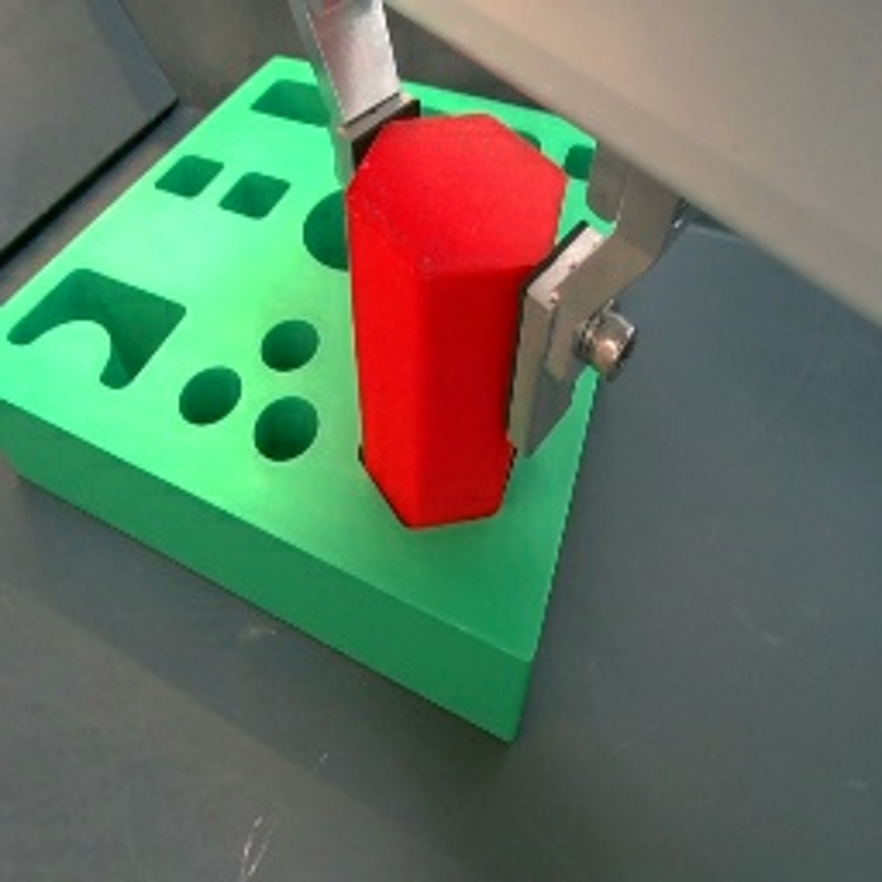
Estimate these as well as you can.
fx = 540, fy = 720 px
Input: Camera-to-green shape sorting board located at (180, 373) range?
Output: 196 mm
